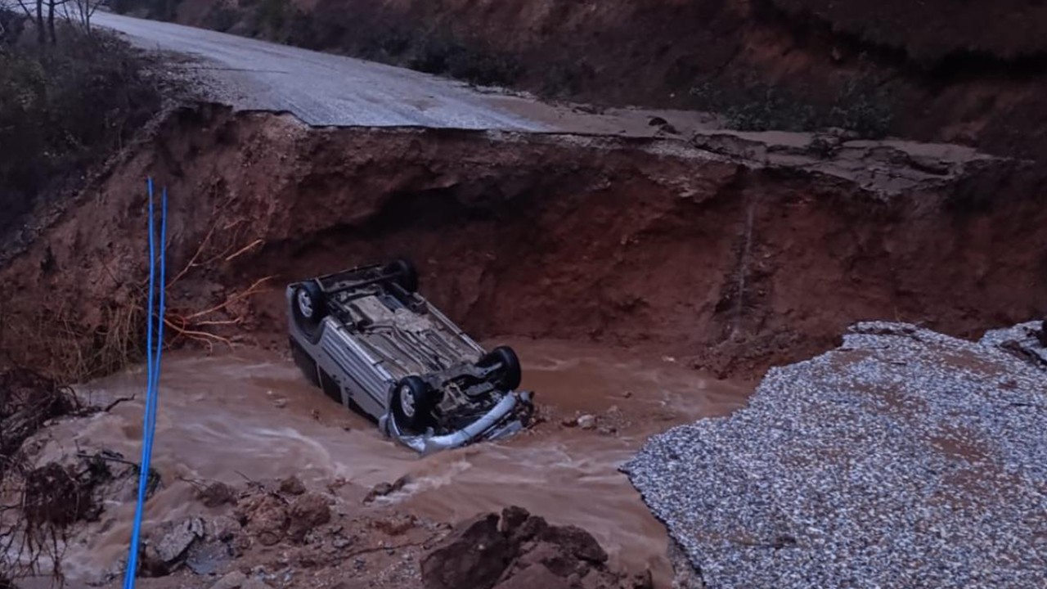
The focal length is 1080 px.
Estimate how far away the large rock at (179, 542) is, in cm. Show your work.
Edge pixels: (158, 557), (202, 519)
Physical size ~ 37.3 cm
Size in pixels = sqrt((202 - 158)**2 + (557 - 519)**2) = 58 px
Depth = focal length * physical size / size in pixels = 1080 * 37.3 / 58 = 694.6 cm
